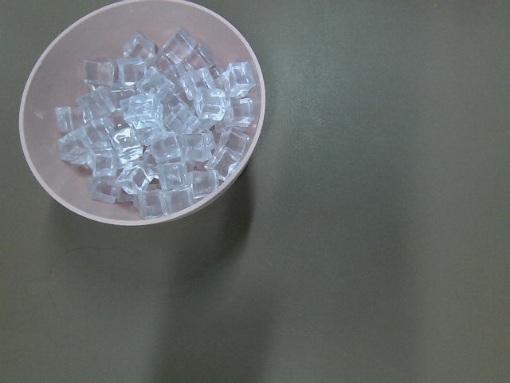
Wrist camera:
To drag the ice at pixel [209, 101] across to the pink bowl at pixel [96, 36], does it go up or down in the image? up
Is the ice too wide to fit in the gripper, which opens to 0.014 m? yes
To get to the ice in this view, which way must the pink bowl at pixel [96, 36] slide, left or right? right
